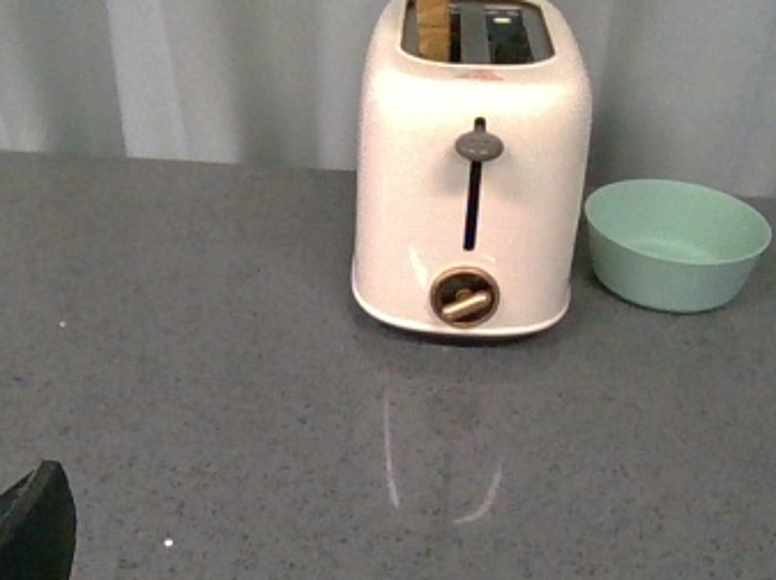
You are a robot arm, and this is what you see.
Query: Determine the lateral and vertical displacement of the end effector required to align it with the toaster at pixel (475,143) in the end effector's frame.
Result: 0.056 m right and 0.093 m down
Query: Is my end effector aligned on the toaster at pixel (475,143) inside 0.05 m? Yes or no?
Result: no
